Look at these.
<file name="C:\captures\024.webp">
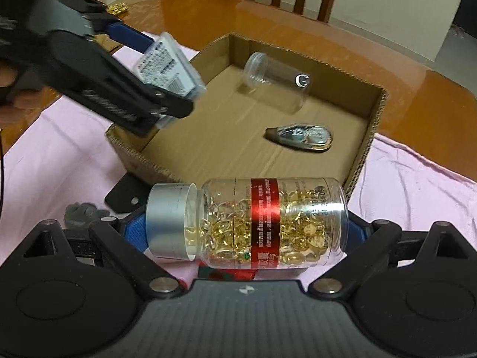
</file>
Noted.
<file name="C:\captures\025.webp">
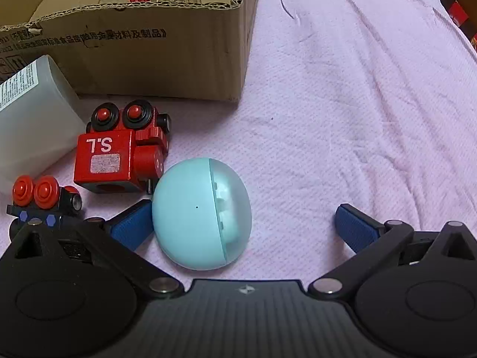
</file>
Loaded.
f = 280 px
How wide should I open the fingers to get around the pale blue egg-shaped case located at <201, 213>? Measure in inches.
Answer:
1.8 inches
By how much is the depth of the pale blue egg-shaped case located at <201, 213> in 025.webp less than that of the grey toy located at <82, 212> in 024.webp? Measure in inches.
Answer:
5.6 inches
